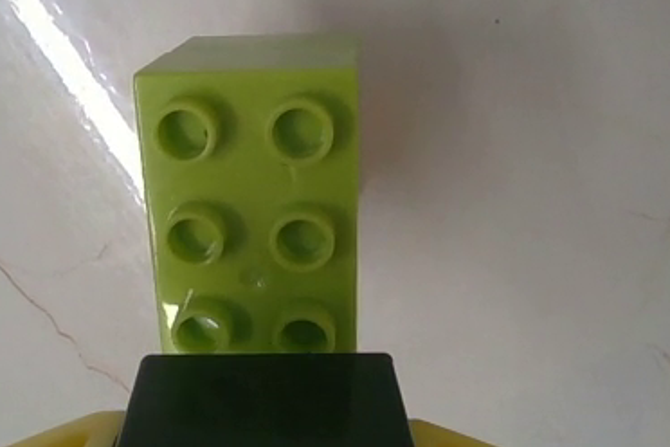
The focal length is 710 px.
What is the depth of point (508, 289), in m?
0.185
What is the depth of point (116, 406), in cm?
21.8
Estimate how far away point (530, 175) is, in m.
0.174
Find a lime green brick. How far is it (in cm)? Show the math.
Pixel: (247, 118)
Edges: (146, 193), (355, 193)
Size in the image = 355 − 146 = 209 px
Physical size ≈ 3.0 cm
Distance = focal length × physical size ÷ size in the image = 710 × 3.0 ÷ 209 = 10.2 cm
